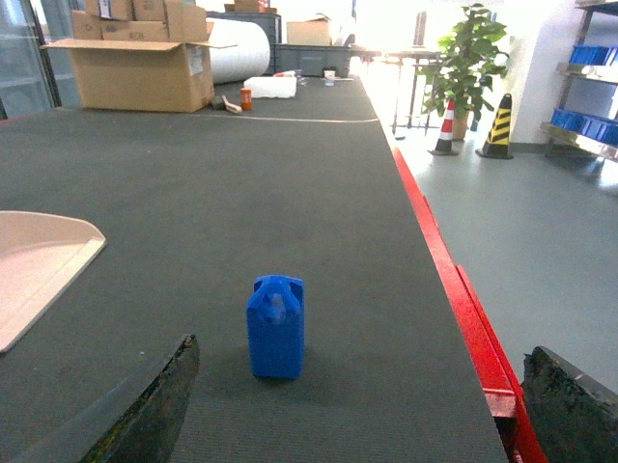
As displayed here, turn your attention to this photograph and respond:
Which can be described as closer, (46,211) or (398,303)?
(398,303)

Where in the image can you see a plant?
(470, 57)

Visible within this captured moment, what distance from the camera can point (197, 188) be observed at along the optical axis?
783 millimetres

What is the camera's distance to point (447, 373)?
35.8 cm

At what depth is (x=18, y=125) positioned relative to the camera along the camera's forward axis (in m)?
1.191

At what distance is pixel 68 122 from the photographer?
1259 mm

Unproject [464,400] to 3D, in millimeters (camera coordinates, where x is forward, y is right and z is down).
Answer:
(332, 128, 142)

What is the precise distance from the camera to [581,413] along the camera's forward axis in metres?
0.076

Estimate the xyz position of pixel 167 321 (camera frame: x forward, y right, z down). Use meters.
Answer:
(0.415, -0.162, 0.091)

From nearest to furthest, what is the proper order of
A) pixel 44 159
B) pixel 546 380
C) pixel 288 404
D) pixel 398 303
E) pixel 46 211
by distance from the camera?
pixel 546 380 → pixel 288 404 → pixel 398 303 → pixel 46 211 → pixel 44 159

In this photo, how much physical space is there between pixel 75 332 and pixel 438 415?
363 mm

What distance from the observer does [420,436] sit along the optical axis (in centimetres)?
30.1

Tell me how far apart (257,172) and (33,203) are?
43.1 centimetres

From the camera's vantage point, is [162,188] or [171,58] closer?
[162,188]

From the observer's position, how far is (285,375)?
343 millimetres

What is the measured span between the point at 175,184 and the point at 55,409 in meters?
0.548

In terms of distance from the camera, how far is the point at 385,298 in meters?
0.464

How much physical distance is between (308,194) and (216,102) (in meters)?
0.957
